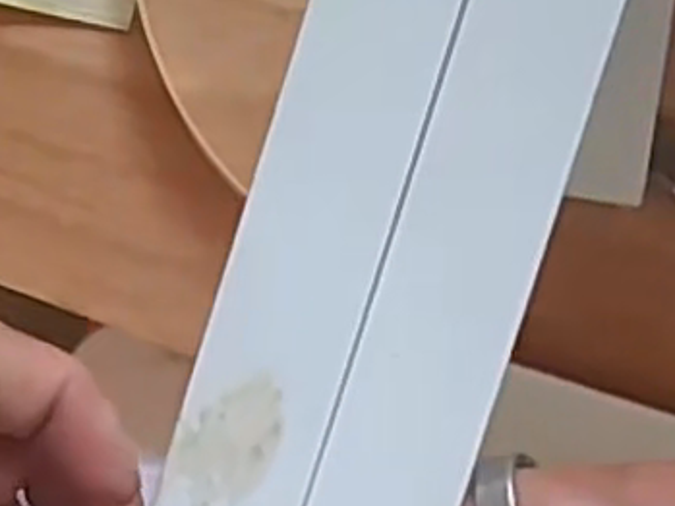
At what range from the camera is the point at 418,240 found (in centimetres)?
20.2

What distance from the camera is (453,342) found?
203mm

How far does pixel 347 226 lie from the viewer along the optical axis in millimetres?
202

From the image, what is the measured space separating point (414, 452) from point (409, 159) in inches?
1.81

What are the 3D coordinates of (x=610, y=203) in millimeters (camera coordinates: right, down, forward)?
(99, -19, 491)

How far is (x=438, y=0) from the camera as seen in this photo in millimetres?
201

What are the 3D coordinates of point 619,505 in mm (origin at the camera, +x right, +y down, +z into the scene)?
(39, 36, 192)

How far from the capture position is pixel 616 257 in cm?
50.1

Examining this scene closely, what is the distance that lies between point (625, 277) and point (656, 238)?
0.018 m

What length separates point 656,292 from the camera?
0.502 metres

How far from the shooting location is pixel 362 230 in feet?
0.662

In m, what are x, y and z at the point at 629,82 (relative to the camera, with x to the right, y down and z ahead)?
(0.105, -0.063, 0.484)

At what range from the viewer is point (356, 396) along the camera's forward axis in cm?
20.3

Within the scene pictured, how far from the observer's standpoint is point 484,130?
0.202 m
